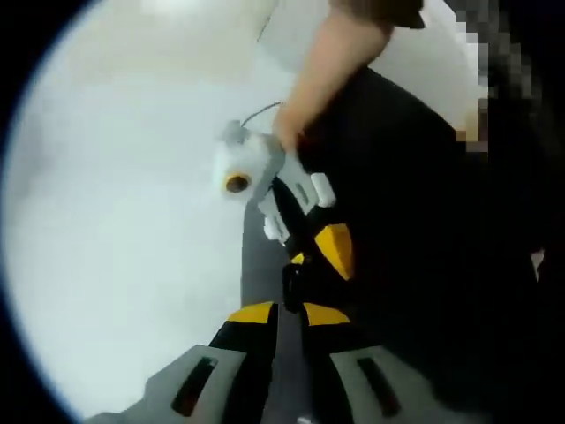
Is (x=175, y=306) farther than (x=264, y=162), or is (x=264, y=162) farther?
(x=175, y=306)

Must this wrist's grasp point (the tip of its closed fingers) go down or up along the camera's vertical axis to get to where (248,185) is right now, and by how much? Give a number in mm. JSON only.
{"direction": "up", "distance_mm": 86}

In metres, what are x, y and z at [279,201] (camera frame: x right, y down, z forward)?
(-0.009, -0.018, 0.205)

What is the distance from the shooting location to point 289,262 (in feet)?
0.917

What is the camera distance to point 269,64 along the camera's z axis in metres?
0.409

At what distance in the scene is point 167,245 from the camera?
0.598m

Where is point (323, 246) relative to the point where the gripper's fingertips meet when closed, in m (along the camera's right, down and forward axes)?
(0.033, -0.027, 0.034)

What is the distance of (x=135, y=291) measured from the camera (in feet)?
1.492

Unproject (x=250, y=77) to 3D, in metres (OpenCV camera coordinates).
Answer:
(-0.113, -0.423, 0.435)

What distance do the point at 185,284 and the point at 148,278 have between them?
147mm

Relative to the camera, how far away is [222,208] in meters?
0.792

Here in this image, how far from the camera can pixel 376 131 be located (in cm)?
14.6

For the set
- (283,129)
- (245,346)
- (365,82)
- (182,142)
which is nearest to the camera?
(245,346)

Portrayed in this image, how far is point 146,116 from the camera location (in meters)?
0.443

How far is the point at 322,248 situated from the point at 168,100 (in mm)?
653

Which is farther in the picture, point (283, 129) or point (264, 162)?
point (283, 129)

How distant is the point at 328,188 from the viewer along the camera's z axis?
17.1 centimetres

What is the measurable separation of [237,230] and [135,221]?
0.454 metres

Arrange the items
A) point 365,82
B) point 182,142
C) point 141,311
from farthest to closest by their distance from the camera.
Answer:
point 182,142 > point 141,311 > point 365,82

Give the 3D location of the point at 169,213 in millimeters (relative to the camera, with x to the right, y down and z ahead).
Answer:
(-487, -21, 661)

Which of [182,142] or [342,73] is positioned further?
[182,142]

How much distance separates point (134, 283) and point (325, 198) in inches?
27.52

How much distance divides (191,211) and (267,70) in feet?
2.007

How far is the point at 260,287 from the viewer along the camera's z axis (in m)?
0.404

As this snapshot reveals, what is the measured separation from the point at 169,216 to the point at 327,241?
72.2 centimetres

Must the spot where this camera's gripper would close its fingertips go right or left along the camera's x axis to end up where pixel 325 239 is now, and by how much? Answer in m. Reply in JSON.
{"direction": "right", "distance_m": 0.034}

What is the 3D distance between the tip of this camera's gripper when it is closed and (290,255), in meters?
0.077
